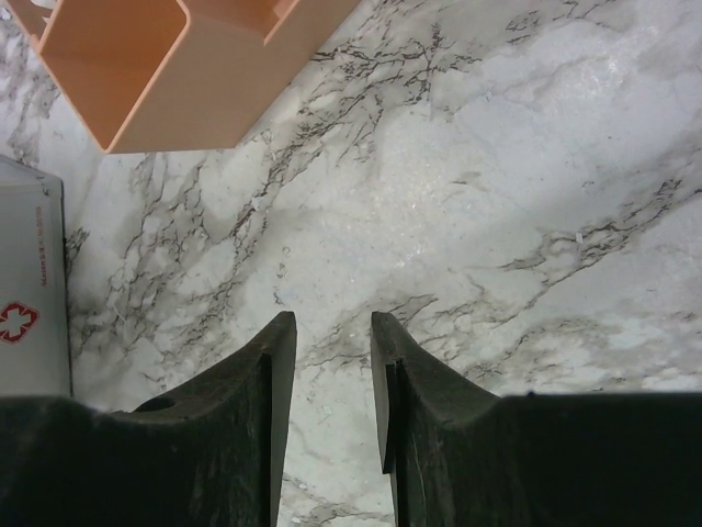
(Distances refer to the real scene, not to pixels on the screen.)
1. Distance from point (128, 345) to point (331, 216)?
24.9 cm
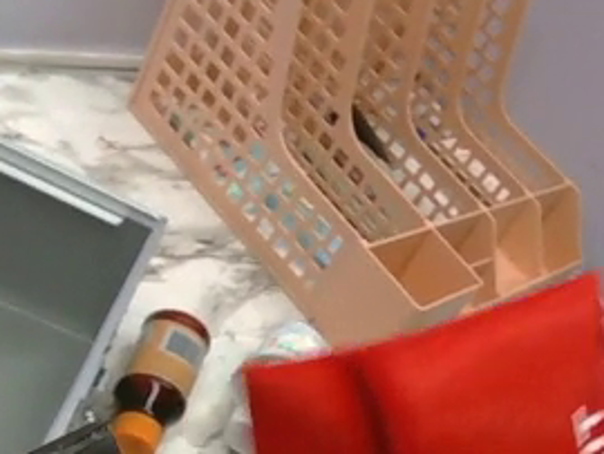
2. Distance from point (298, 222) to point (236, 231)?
6.7 cm
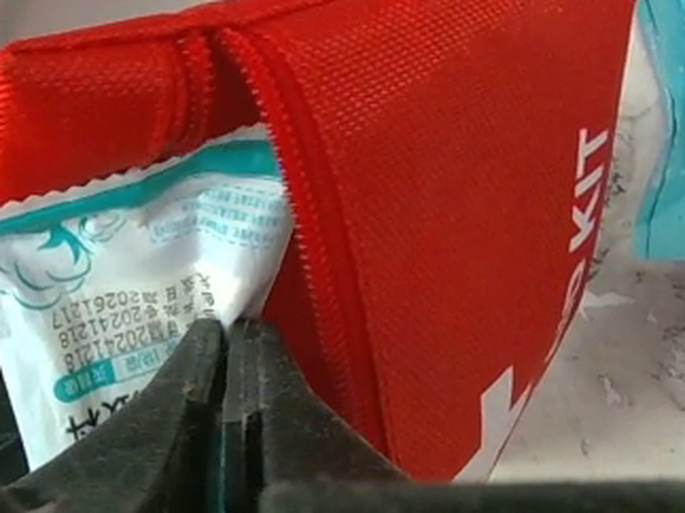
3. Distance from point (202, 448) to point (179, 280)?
3.8 cm
